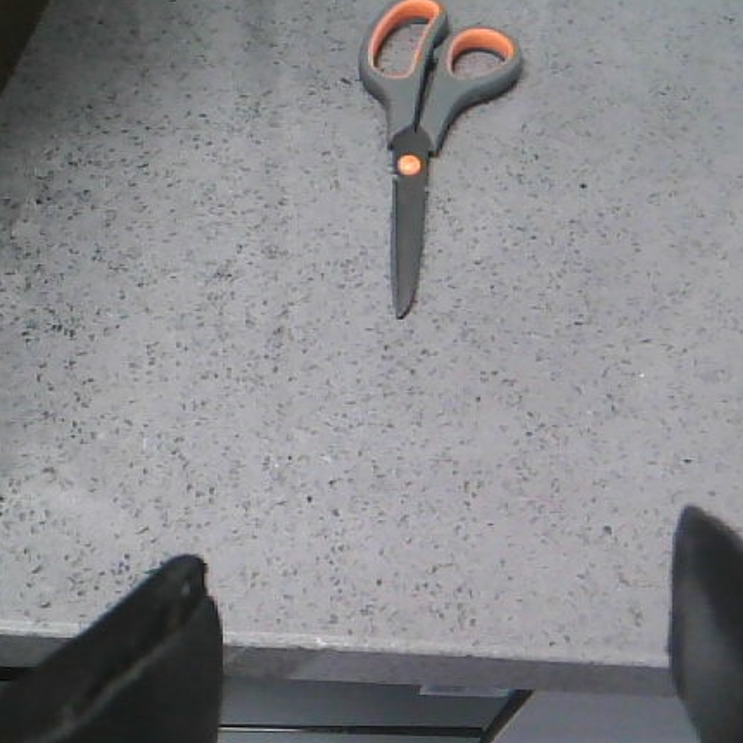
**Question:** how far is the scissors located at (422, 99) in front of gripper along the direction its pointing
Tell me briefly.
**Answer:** 12.8 inches from the fingertips.

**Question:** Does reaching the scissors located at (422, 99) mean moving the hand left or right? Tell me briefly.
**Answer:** Left, no doubt.

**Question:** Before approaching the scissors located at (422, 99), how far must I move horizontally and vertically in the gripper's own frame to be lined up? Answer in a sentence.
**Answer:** Move the gripper 0.4 inches left and 2.1 inches up.

